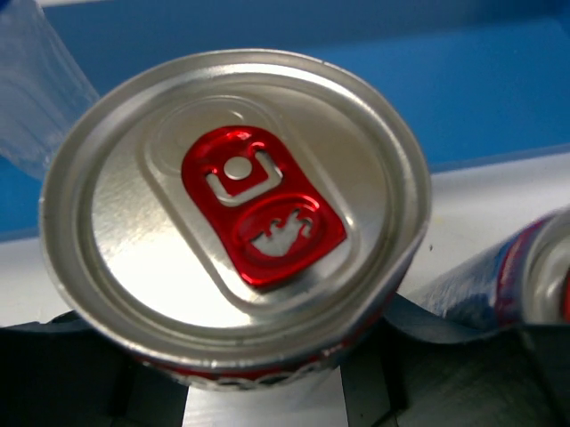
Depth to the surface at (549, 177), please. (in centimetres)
about 22.3 centimeters
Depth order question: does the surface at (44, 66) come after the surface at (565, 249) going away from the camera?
yes
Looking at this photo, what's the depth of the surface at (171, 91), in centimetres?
about 9.2 centimeters
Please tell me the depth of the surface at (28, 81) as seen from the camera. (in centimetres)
about 15.7 centimeters
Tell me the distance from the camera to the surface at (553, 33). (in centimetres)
about 26.0 centimeters
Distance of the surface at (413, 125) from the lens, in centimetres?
about 23.0 centimeters
